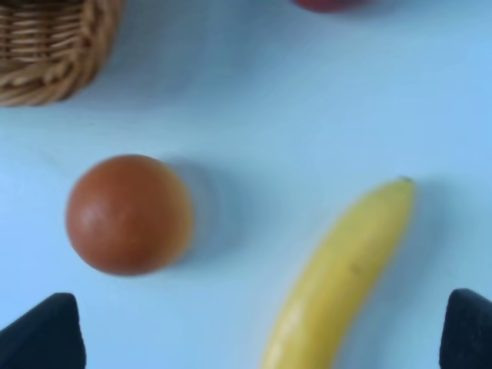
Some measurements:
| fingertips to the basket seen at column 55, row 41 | 9.0 in. |
